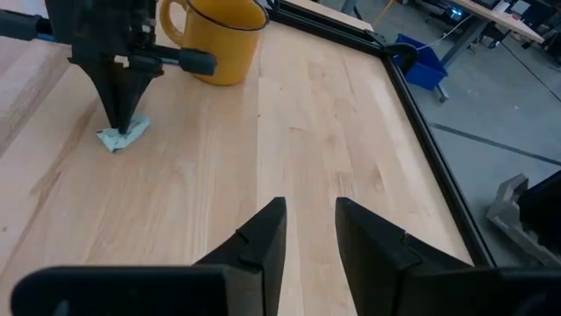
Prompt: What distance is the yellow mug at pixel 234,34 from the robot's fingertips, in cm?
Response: 29.9 cm

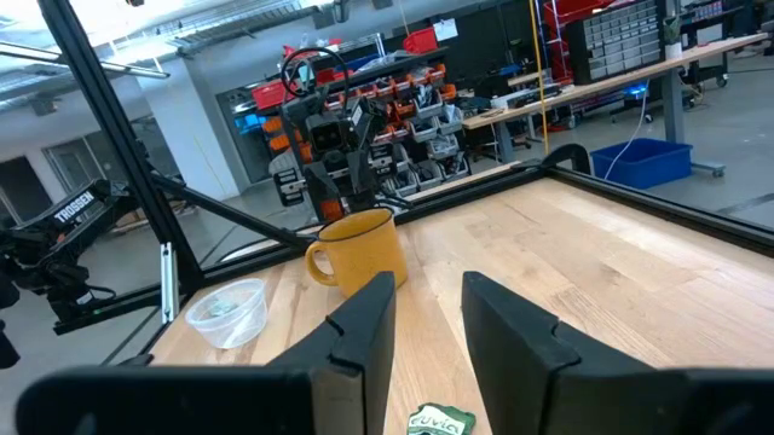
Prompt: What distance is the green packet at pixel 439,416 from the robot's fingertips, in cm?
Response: 23.3 cm

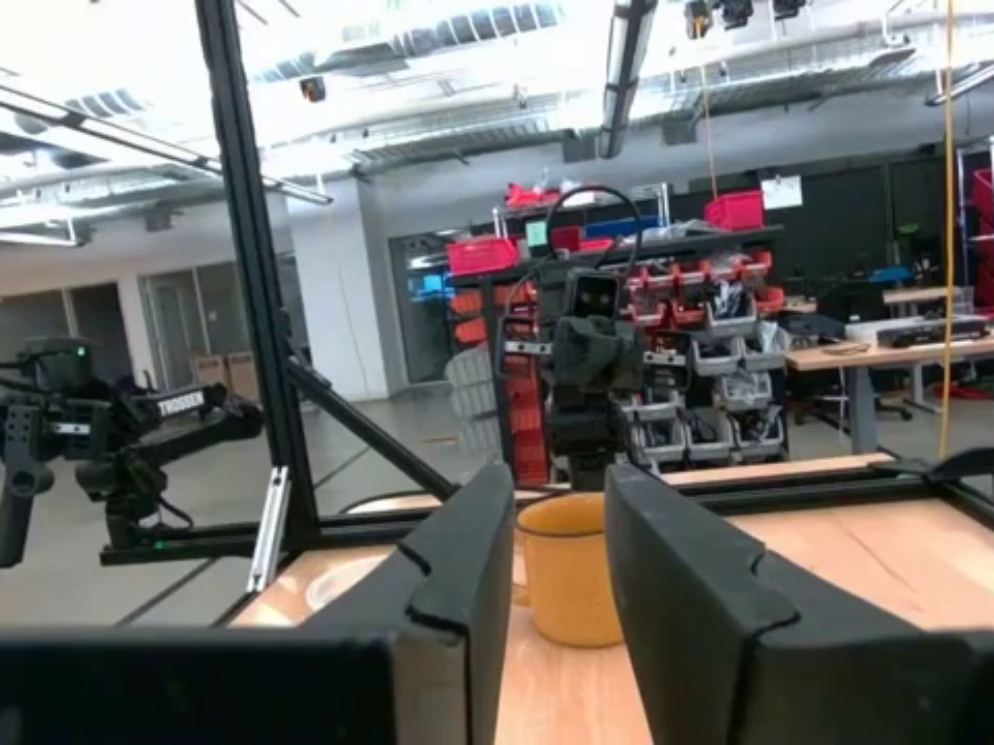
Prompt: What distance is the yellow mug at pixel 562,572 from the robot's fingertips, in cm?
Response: 41.8 cm

